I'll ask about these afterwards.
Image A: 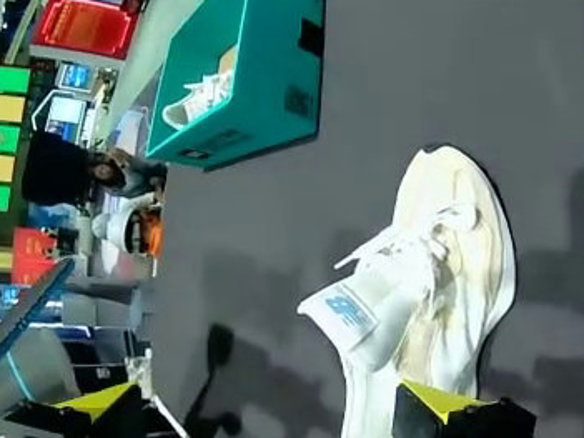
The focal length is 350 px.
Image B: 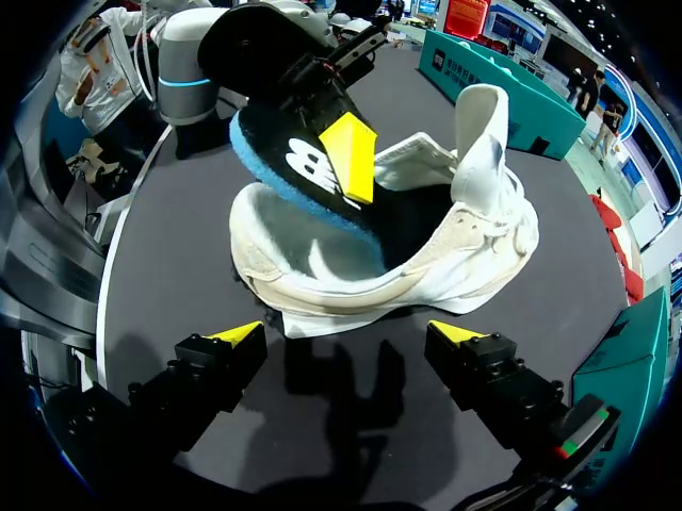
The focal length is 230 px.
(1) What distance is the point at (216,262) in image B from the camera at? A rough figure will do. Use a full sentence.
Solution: The distance between the lens and the point at (216,262) in image B is 8 inches.
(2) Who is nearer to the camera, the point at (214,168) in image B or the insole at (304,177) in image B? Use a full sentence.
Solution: Measured from the camera, the closer of the point at (214,168) in image B and the insole at (304,177) in image B is the insole at (304,177) in image B.
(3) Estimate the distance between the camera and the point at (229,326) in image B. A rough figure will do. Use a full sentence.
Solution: Relative to the camera, the point at (229,326) in image B sits at a depth of 7 inches.
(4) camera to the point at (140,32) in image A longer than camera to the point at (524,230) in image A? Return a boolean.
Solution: true
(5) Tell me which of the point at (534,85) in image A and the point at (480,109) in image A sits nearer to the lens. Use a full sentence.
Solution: Out of the point at (534,85) in image A and the point at (480,109) in image A, closest to the camera is the point at (534,85) in image A.
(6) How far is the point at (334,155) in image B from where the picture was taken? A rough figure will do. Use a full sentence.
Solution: The depth of the point at (334,155) in image B is 4 inches.
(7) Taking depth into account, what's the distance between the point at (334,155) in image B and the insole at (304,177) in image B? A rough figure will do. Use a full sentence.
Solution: distance from the point at (334,155) in image B to the insole at (304,177) in image B is roughly 1 inch
